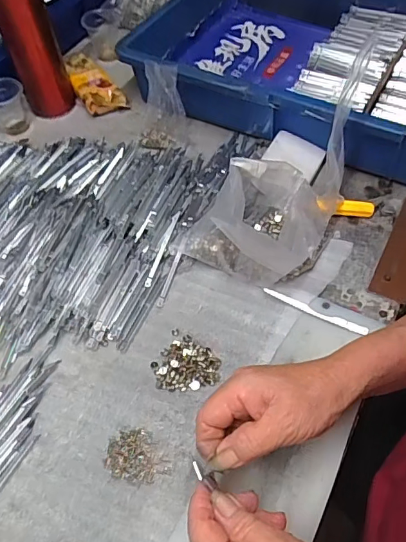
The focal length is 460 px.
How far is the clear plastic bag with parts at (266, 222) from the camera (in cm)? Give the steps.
Endpoints: (213, 200), (322, 244)
True span ≈ 11.6 cm
Span in pixels = √((322 − 213)² + (244 − 200)²) = 118 px
Distance = focal length × true span ÷ span in pixels = 460 × 11.6 ÷ 118 = 45.2 cm
